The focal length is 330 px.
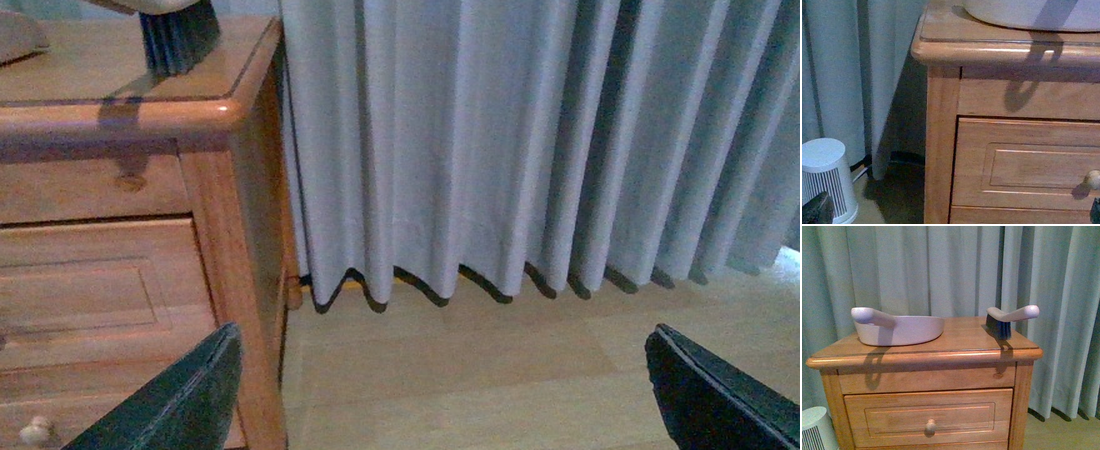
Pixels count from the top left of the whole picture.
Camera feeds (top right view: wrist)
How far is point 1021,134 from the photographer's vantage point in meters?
0.411

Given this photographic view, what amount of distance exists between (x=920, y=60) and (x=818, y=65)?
0.488m

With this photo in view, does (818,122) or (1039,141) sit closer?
(1039,141)

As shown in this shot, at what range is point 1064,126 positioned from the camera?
0.406 metres

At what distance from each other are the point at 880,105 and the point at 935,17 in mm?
417

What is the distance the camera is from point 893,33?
0.756m

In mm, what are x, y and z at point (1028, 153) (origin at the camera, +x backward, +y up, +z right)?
(-426, -54, 100)

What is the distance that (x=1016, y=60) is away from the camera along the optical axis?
350 millimetres

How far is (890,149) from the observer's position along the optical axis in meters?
0.896

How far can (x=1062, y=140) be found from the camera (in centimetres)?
41.6

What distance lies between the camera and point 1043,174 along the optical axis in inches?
17.47

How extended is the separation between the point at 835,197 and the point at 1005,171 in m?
0.460

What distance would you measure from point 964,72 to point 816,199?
0.953 feet

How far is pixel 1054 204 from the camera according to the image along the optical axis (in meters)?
0.469

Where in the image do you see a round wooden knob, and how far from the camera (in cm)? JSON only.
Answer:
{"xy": [1094, 180], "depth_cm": 43.6}

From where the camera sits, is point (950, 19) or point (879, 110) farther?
point (879, 110)

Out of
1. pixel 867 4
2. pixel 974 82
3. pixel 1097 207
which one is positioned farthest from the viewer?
pixel 867 4

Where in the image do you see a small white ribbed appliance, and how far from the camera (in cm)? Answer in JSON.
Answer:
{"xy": [826, 180], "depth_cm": 69.7}

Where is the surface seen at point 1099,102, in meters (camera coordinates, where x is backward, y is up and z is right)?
(-0.393, 0.010, 0.174)
